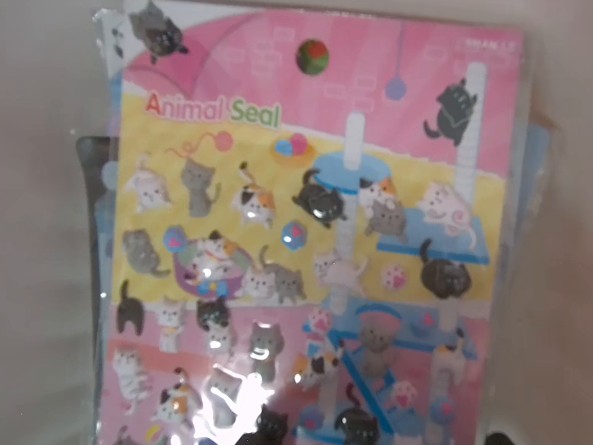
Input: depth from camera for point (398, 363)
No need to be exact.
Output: Approx. 92 millimeters
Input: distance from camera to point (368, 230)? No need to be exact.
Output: Approx. 94 millimeters
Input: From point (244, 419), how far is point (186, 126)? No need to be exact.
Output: Approx. 69 millimeters
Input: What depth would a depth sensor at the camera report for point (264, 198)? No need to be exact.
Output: Approx. 102 millimeters
